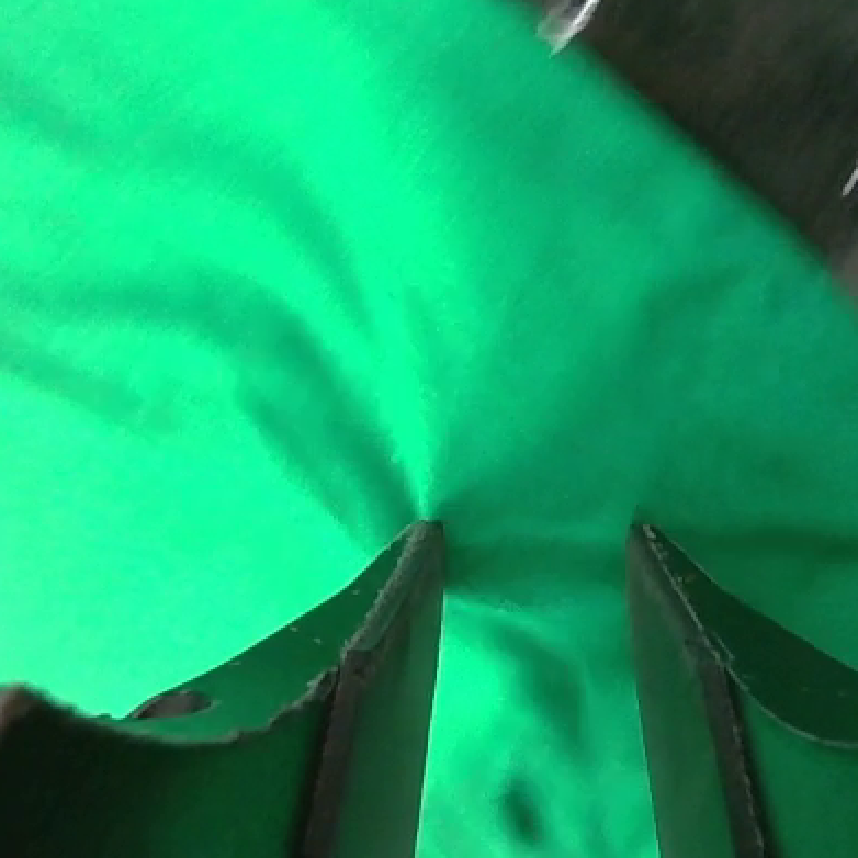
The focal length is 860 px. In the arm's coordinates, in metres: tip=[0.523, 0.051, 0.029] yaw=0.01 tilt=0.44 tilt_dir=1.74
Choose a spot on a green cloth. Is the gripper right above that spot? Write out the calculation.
Green cloth: at (249, 260)
Spot straight below the gripper: (535, 515)
Gap right in the picture ≈ -0.051 m
Gap up in the picture ≈ 0.045 m
Picture right, in the arm's axes = (cos(yaw), sin(yaw)) = (cos(0.01), sin(0.01)) = (1.000, 0.010)
Picture up, in the arm's axes = (-sin(yaw), cos(yaw)) = (-0.010, 1.000)
Move = gap right * picture right + gap up * picture up = -0.051 * (1.000, 0.010) + 0.045 * (-0.010, 1.000) = (-0.051, 0.044) m
Target = tip + move = (0.523, 0.051) + (-0.051, 0.044) = (0.472, 0.095) m
Distance to move = sqrt((-0.051)^2 + 0.044^2) = 0.067 m
Lined up (within 0.02 m)? 0.067 >= 0.02, so no
